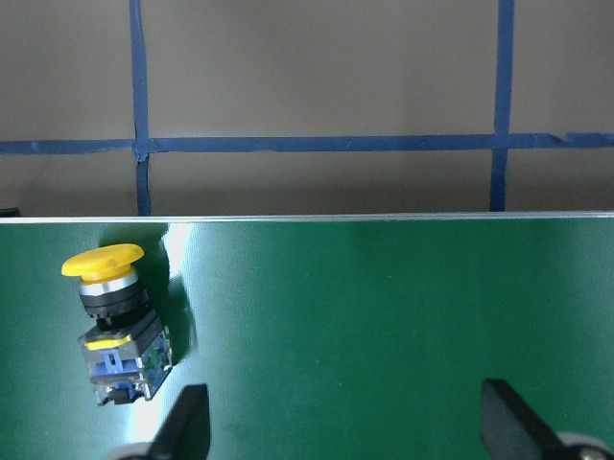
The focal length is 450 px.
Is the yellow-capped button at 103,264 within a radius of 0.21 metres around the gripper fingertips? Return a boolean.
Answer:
true
